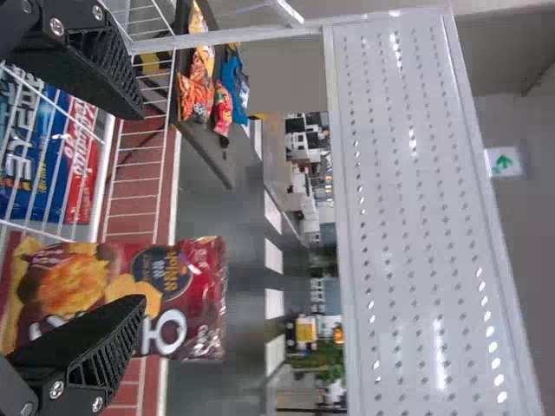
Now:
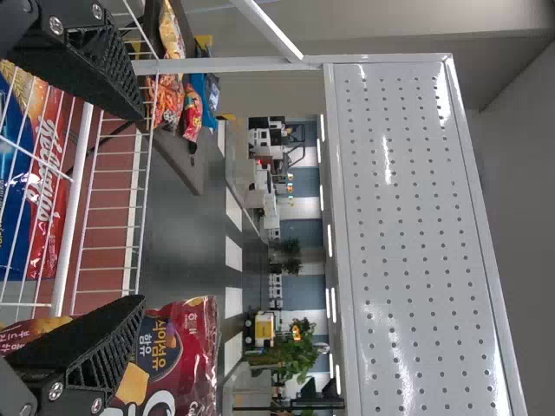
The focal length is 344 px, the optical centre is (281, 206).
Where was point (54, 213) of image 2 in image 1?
[87, 169]
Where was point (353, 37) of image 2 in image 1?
hidden
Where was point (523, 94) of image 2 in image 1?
out of view
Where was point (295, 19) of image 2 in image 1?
[321, 14]
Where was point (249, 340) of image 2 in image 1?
[291, 342]
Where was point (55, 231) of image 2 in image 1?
[89, 185]
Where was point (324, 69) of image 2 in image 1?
[324, 32]
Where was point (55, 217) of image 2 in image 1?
[88, 172]
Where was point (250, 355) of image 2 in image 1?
[292, 358]
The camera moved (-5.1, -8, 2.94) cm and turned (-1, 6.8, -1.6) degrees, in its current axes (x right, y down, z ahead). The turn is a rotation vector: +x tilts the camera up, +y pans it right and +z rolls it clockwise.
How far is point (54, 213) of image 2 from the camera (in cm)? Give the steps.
Match in image 1: (87, 169)
Lens distortion: small
With the camera's turn undone = (87, 169) rotated by (1, -6.8, 1.6) degrees = (30, 153)
Parallax in y = 153 − 213 = -60 px
Pixels from centre = 153 − 206 = -53 px
Depth = (focal length × move down − pixels from centre × move ahead) / parallax = (344 × (-8) − (-53) × 2.94) / (-60) = (-2752 − (-155.82)) / (-60) = -2596.18 / (-60) = 43.3 cm
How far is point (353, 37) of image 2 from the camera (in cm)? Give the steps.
Match in image 1: hidden, so can't triangulate
Depth ≈ 187.1 cm
